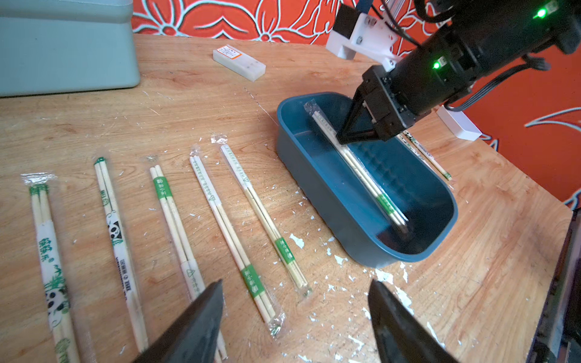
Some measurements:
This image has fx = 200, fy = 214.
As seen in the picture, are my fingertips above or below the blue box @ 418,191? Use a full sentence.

In the picture, the fingertips are below the blue box @ 418,191.

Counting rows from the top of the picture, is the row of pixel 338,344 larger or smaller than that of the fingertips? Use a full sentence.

The row number is larger for pixel 338,344.

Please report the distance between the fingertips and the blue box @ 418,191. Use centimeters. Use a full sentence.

The blue box @ 418,191 lies roughly 27.6 centimeters from the fingertips.

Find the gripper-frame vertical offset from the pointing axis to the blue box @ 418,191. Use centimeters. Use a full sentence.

The gripper's vertical error to the blue box @ 418,191, expressed in its own frame, is 6.6 centimeters down.

